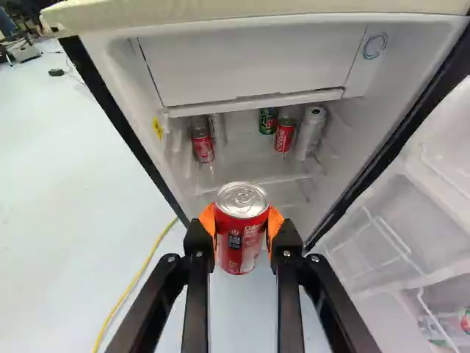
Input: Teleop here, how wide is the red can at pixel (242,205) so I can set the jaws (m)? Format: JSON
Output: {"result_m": 0.039}
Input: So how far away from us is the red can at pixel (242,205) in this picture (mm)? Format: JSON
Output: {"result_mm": 131}
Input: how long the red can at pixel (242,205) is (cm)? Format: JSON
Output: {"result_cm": 8.5}
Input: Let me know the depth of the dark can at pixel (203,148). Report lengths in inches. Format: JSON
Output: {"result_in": 20.6}
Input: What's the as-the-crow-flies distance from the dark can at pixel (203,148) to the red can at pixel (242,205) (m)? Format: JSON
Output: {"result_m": 0.426}
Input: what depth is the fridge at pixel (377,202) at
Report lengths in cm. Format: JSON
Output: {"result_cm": 30.5}
